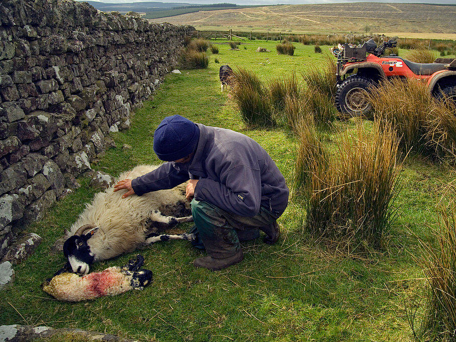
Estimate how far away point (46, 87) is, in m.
3.518
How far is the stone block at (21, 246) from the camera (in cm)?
267.7
